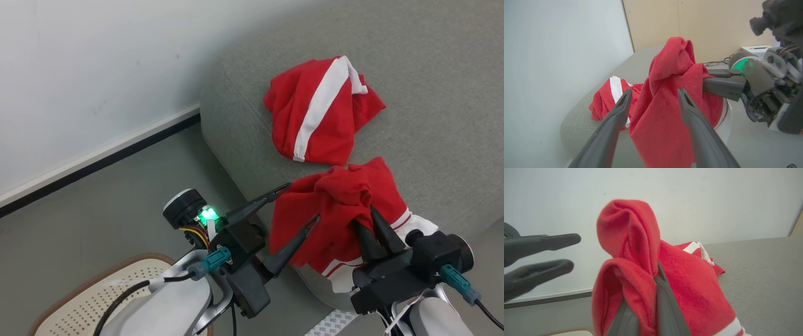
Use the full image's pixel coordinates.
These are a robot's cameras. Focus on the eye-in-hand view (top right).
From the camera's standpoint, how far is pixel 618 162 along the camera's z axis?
374 millimetres

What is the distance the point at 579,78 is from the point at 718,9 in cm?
139.6

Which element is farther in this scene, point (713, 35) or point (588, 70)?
point (713, 35)

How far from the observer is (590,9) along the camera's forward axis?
0.71m

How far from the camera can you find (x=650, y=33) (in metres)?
1.32

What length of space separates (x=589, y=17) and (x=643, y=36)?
0.71 meters

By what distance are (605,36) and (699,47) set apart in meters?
1.05

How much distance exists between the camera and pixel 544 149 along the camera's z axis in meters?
0.42

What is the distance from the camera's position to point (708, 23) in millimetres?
1223

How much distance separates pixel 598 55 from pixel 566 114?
40.7 cm

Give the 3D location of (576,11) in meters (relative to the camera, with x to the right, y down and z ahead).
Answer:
(-0.417, -0.380, 0.602)

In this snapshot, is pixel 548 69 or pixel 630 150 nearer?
pixel 630 150

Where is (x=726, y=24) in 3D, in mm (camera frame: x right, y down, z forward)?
(793, -617, 1206)

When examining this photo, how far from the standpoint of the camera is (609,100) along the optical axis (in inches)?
13.73

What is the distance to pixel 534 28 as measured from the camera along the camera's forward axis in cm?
41.1

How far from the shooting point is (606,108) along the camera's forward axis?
1.106 ft

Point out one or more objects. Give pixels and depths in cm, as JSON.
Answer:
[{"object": "beige wall panel", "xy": [702, 23], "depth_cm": 122.8}]

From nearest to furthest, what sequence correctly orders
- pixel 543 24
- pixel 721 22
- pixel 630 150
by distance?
pixel 630 150 → pixel 543 24 → pixel 721 22
